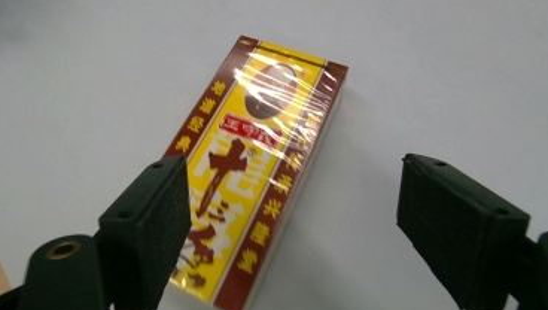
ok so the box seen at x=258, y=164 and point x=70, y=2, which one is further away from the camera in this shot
point x=70, y=2
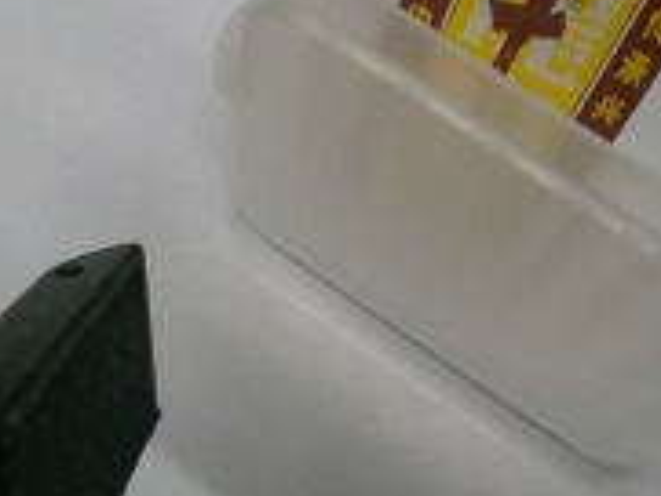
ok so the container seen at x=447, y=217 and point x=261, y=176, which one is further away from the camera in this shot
point x=261, y=176
